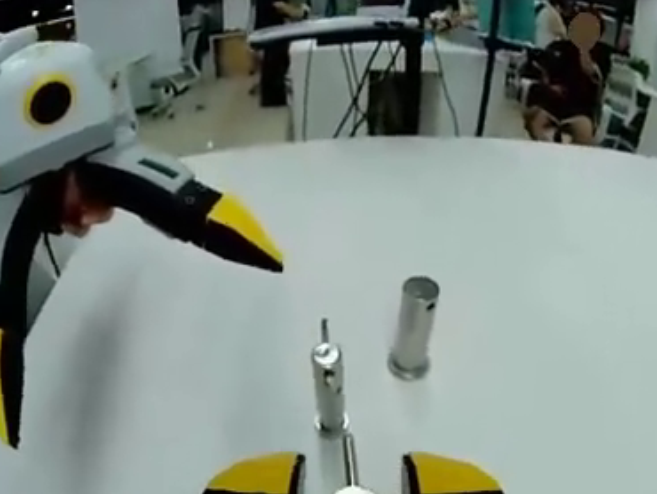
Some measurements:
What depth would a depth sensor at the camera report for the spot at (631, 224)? 36.0 cm.
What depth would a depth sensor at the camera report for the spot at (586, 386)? 19.5 cm.
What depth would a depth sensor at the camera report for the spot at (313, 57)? 177.3 cm.
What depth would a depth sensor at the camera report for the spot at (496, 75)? 168.2 cm.
